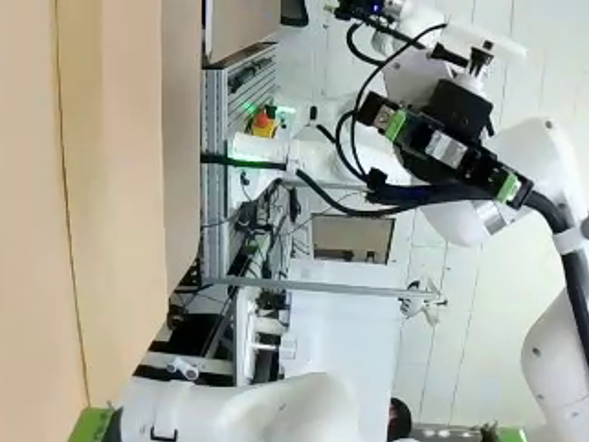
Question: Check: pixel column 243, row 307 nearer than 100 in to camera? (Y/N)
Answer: Y

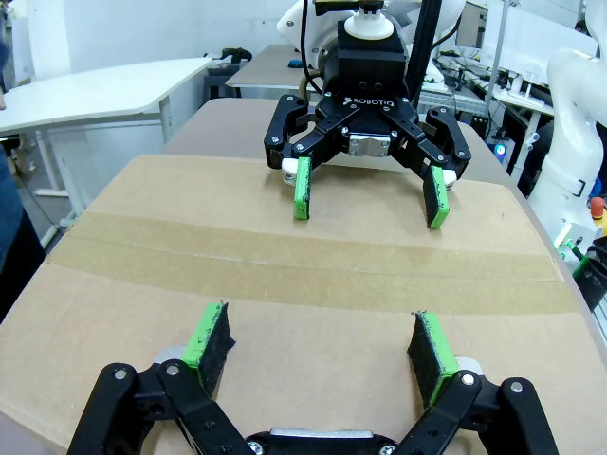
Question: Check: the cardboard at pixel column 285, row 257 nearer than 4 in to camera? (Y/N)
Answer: N

